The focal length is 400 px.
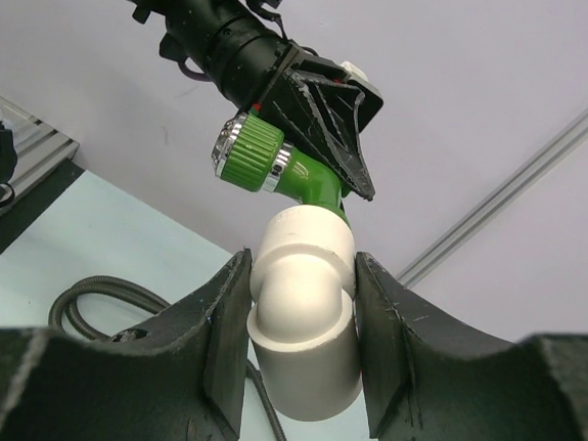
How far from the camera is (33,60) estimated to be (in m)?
0.678

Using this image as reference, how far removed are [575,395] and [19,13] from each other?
0.838m

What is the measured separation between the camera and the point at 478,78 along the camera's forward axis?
69.3cm

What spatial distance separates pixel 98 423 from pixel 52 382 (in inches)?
0.45

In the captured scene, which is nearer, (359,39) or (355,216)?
(359,39)

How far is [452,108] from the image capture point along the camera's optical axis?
72.2cm

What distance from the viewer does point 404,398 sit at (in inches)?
2.65

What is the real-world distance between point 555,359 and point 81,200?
73.0cm

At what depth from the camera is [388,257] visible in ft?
2.936

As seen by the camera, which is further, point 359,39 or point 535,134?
point 535,134

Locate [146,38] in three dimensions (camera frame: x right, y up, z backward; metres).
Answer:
(-0.244, 0.301, -0.660)

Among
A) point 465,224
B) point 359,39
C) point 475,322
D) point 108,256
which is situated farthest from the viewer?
point 465,224

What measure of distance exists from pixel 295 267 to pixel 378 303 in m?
0.039

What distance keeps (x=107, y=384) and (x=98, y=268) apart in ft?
1.974

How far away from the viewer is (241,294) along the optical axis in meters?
0.117

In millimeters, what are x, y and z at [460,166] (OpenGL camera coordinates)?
(332, 108, -782)

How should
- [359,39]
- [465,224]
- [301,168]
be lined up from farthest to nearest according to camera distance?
[465,224]
[359,39]
[301,168]

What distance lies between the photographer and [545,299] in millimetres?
639

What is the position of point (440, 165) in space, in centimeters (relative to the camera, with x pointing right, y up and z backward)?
(29.0, 11.0, -78.2)

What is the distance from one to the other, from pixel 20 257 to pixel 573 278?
0.804 metres

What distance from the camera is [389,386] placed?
0.082 m

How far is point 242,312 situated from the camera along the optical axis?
0.119 meters
